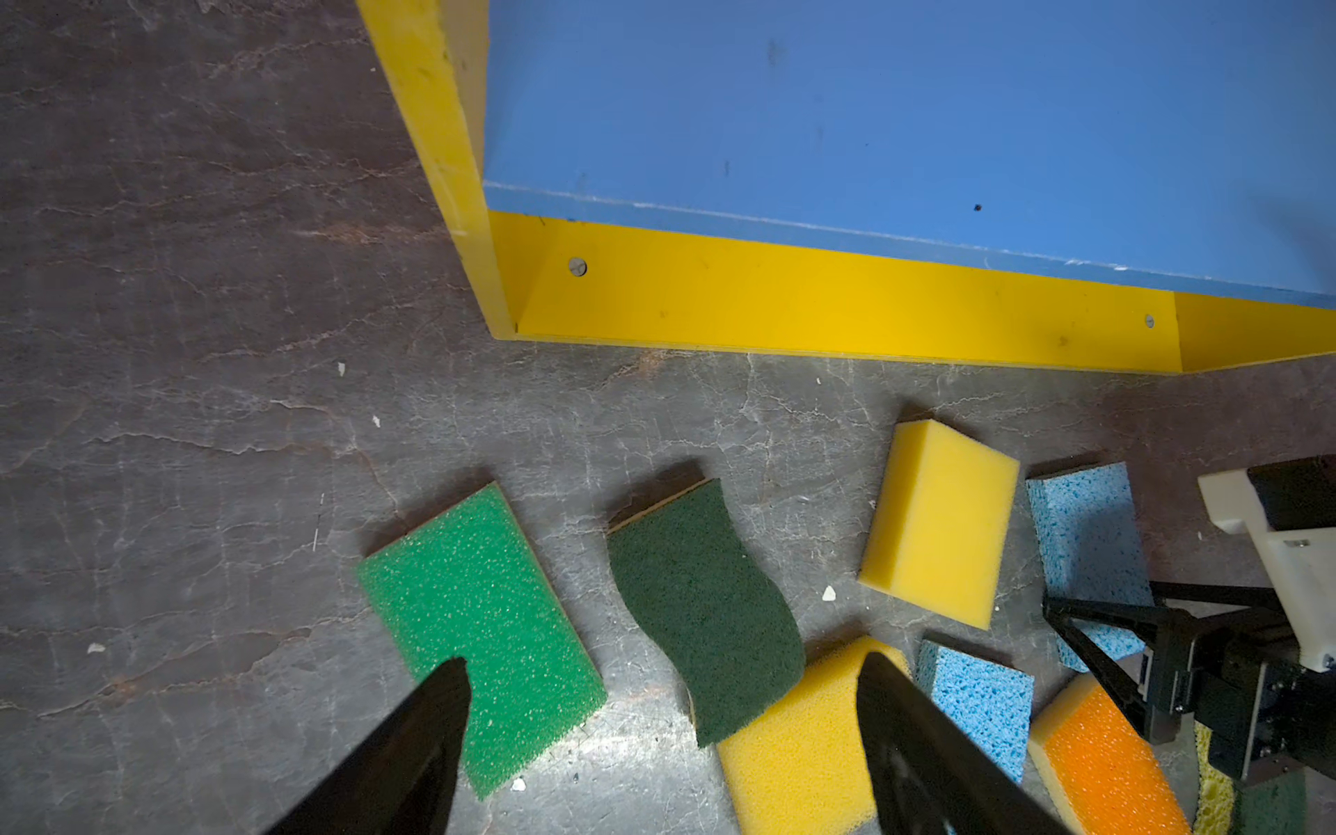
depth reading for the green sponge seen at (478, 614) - 217 mm
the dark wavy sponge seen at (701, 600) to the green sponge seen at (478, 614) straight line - 107 mm
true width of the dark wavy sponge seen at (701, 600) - 68 mm
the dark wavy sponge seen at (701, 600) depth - 237 mm
